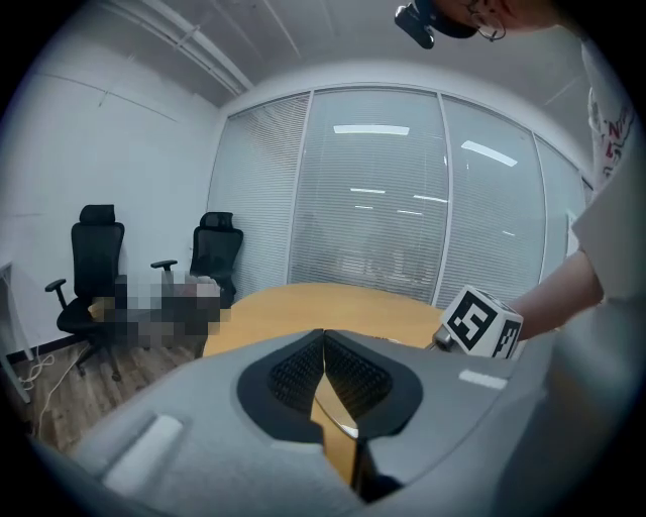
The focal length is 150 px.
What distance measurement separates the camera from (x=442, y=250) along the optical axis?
88.7cm

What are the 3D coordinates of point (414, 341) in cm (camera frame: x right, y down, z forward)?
(29.0, 27.5, 40.7)

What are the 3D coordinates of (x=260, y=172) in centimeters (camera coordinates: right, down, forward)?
(-56.4, -75.8, 121.8)

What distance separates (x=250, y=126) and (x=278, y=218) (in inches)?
44.14

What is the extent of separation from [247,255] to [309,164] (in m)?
0.960

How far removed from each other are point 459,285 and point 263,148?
1971 mm

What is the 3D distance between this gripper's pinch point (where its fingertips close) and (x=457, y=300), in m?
0.171

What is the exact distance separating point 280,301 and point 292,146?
1.235 metres

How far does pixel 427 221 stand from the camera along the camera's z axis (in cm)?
90.7

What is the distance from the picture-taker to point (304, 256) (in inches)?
45.84

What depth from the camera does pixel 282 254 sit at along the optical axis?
1.220 meters

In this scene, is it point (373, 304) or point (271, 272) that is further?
point (271, 272)

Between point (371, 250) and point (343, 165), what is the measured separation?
0.667 m

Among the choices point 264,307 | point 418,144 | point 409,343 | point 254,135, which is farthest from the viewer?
point 254,135

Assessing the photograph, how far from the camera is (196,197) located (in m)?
1.334

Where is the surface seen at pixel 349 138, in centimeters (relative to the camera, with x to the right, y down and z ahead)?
(20.2, -90.5, 99.6)

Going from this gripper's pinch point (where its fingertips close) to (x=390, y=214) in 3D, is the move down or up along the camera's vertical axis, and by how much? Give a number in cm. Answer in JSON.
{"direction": "up", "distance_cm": 33.7}

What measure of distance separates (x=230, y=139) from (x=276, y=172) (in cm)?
86.8

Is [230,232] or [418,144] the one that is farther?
[230,232]

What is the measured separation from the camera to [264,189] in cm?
121.9

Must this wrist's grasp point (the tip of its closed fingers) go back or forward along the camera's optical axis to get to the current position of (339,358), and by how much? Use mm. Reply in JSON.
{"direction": "back", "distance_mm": 22}

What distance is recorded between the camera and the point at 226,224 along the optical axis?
122.4cm

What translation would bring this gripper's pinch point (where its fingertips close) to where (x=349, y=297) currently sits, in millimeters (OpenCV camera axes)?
(131, 167, 677)

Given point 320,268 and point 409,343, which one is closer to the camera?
point 409,343

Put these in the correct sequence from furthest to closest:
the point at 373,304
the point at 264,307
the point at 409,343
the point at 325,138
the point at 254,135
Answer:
the point at 254,135, the point at 325,138, the point at 373,304, the point at 264,307, the point at 409,343

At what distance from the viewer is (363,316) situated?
571 millimetres

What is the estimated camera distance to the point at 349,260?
3.521 feet
